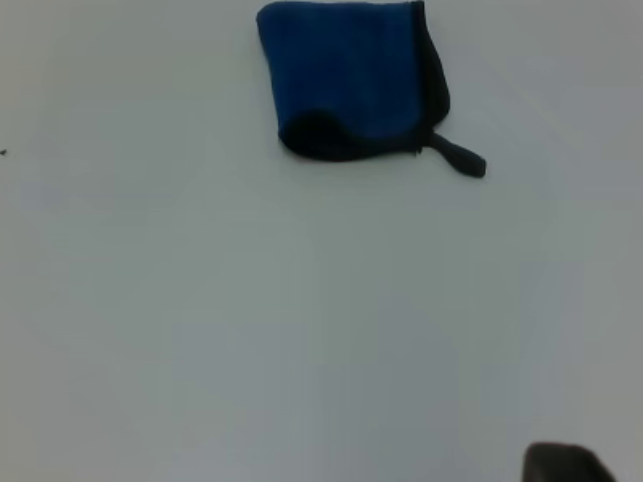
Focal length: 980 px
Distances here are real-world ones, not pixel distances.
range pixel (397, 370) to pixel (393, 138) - 14.7 centimetres
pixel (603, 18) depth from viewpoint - 66.5 centimetres
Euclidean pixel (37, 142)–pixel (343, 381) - 23.9 centimetres
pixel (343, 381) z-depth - 51.6 centimetres
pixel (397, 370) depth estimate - 52.1 centimetres
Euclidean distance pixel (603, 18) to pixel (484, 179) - 16.0 centimetres
